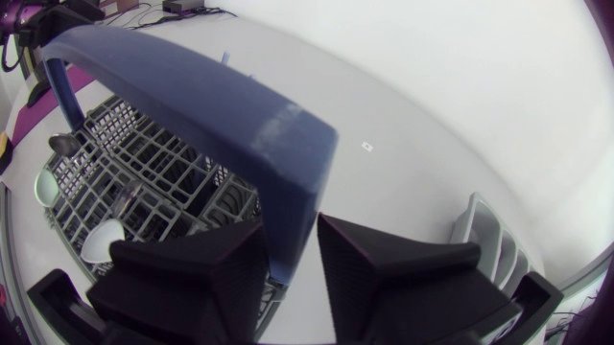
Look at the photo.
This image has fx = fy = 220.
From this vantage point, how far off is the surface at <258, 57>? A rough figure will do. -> 484 millimetres
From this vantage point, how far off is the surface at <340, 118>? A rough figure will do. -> 386 millimetres
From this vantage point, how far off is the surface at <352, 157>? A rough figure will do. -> 331 millimetres
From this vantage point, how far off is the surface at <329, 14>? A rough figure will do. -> 511 millimetres
